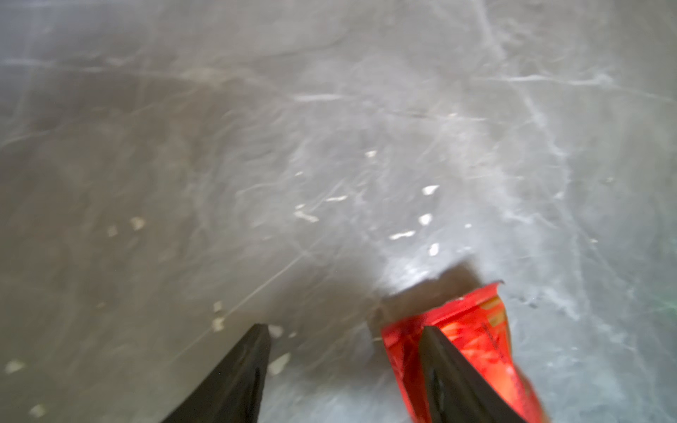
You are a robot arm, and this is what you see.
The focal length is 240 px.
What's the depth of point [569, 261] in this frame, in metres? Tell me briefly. The camera is separated from point [569, 261] by 0.117 m.
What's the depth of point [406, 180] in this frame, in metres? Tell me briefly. The camera is separated from point [406, 180] by 0.107 m.
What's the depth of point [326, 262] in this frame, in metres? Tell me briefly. The camera is separated from point [326, 262] by 0.102 m.
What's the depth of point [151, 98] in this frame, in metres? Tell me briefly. The camera is separated from point [151, 98] by 0.095 m.
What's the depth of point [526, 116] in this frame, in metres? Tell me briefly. The camera is separated from point [526, 116] by 0.115 m.
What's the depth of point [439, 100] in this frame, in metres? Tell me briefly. The camera is separated from point [439, 100] by 0.109 m.
